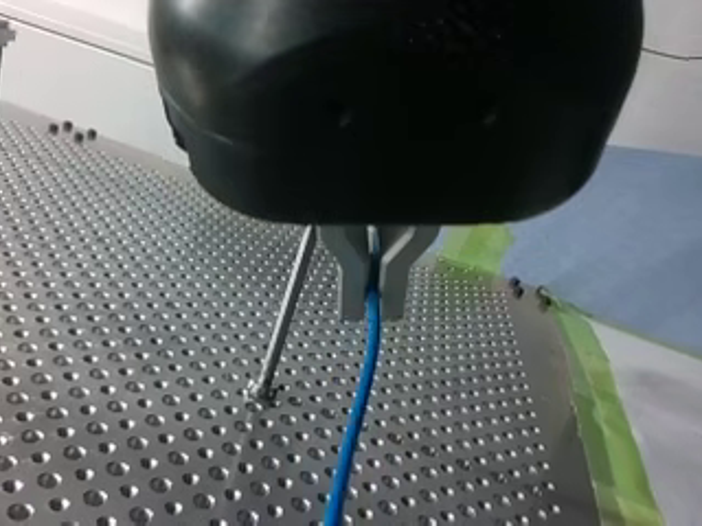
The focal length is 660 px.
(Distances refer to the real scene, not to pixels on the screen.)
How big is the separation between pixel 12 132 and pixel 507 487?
1.907 feet

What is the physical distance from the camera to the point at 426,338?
52.2 centimetres

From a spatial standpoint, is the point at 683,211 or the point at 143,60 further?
the point at 143,60

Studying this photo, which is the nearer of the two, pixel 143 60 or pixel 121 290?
pixel 121 290

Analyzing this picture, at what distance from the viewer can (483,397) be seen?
18.03 inches

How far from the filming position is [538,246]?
976 mm

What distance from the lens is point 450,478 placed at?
0.36 meters

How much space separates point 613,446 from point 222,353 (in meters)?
0.27

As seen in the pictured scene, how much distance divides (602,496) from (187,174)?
525 mm

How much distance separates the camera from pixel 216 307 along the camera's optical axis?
453 mm

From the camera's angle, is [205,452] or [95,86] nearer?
[205,452]

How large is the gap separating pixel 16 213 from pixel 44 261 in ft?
0.27

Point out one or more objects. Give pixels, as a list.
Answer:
- blue cable (352, 417)

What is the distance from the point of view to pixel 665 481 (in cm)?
44.1

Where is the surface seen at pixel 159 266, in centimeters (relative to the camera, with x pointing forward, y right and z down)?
(48.7, -14.2, 0.2)

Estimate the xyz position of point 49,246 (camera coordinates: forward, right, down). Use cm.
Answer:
(46.1, -21.2, -1.2)

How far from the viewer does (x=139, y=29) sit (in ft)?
4.32

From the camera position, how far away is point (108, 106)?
3.994 feet
